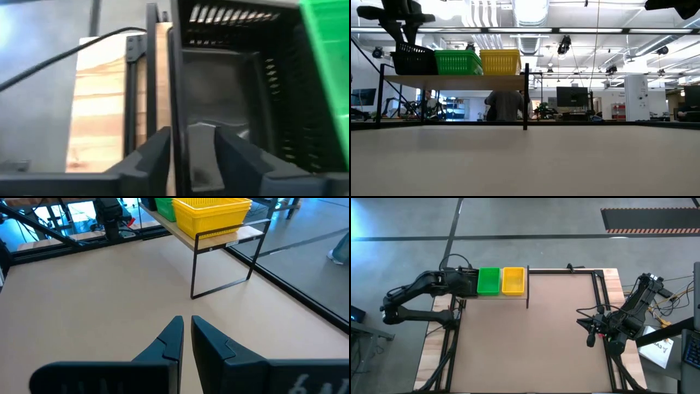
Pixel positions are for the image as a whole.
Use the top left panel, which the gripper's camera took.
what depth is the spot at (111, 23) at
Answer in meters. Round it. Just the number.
1.54

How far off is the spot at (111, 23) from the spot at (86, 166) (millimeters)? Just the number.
1436

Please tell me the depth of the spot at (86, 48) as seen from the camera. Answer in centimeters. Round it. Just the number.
44

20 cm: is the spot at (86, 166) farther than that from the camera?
Yes

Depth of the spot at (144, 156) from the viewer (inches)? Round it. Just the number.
3

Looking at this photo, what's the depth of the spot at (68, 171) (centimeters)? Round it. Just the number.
35

